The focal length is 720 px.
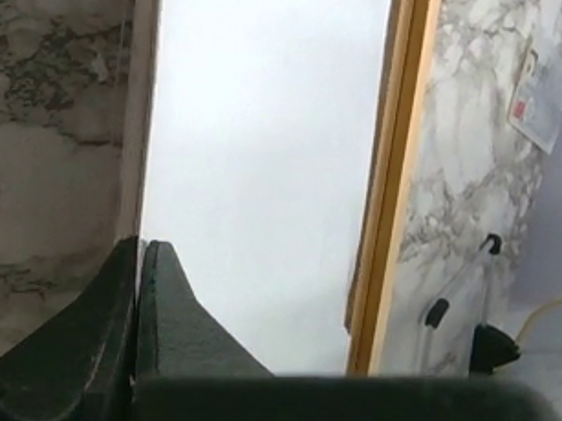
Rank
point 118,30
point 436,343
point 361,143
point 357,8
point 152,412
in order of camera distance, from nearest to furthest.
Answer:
point 152,412, point 118,30, point 357,8, point 361,143, point 436,343

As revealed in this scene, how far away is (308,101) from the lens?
1.025ft

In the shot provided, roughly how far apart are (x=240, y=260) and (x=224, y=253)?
0.014m

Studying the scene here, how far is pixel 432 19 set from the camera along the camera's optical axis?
14.74 inches

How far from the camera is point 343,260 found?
1.250 feet

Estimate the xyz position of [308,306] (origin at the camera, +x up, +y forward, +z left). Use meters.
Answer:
(-0.047, 0.365, -0.012)

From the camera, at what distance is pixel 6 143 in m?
0.191

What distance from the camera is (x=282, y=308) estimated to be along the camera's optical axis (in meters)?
0.346

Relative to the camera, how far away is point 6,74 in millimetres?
184

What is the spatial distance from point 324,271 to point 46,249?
0.592ft

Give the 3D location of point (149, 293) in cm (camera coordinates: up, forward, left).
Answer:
(-1.3, 11.1, 2.1)

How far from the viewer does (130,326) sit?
0.327 ft

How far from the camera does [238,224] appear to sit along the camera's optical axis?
0.298 meters

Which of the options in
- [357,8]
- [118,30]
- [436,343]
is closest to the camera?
[118,30]

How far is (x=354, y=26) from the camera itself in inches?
12.79

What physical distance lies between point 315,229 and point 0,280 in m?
0.177

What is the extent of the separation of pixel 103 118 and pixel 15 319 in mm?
68

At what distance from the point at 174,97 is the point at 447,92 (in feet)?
0.905

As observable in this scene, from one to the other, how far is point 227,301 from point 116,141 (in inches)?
4.14

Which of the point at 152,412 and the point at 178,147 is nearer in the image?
the point at 152,412

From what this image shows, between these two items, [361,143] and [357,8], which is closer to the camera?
[357,8]

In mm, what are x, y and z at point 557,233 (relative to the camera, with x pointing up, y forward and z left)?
(-22, 791, -282)

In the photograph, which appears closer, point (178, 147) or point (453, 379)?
point (453, 379)
